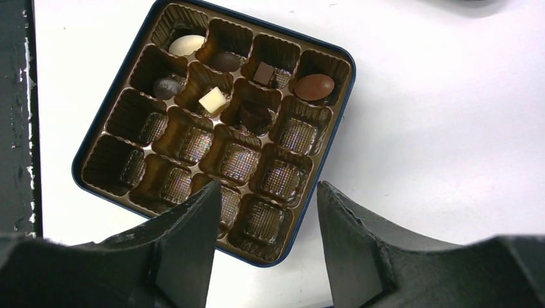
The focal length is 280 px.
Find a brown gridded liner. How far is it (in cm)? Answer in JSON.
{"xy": [163, 147], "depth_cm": 24.1}
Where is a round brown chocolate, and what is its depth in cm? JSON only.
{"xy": [315, 86], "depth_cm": 25.5}
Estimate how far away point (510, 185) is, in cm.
25.4
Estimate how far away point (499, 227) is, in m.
0.248
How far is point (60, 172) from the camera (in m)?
0.277
